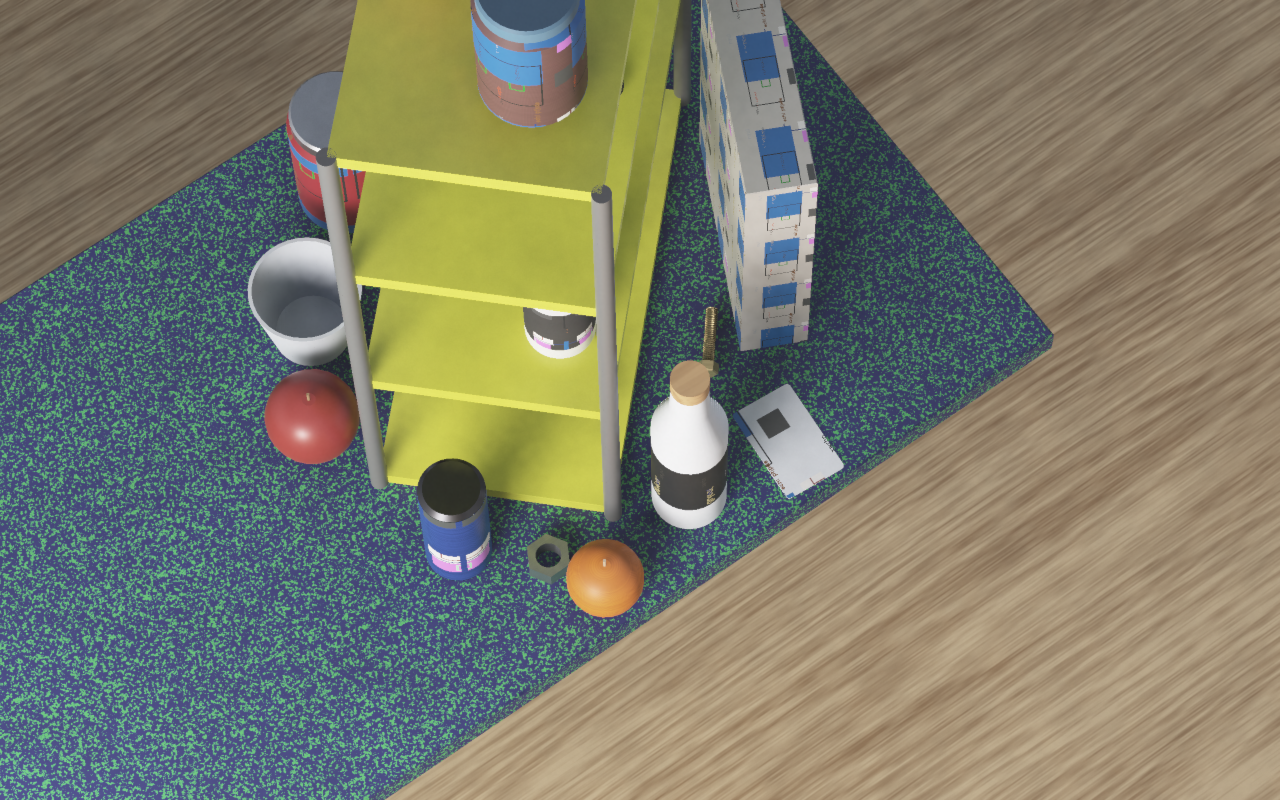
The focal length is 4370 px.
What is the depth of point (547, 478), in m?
3.480
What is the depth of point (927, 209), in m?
3.587
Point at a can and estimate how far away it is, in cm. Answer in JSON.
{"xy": [455, 519], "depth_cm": 334.1}
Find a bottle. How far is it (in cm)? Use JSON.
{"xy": [689, 450], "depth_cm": 334.0}
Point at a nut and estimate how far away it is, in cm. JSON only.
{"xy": [545, 546], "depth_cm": 346.1}
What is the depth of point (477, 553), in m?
3.419
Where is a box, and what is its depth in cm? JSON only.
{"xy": [758, 169], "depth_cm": 327.9}
